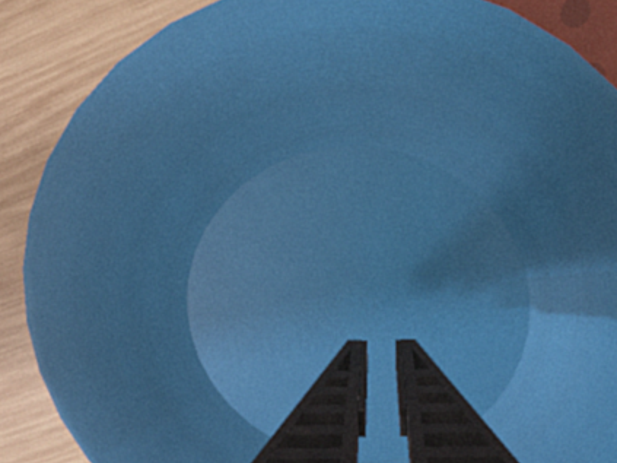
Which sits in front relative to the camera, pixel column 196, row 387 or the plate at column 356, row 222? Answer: the plate at column 356, row 222
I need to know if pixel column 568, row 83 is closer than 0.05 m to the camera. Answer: no
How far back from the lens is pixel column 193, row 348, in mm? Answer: approximately 194 mm
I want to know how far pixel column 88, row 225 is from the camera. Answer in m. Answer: approximately 0.17 m
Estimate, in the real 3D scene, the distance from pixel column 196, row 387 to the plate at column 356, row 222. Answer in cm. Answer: approximately 9 cm
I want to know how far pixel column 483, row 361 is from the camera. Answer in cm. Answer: approximately 17 cm
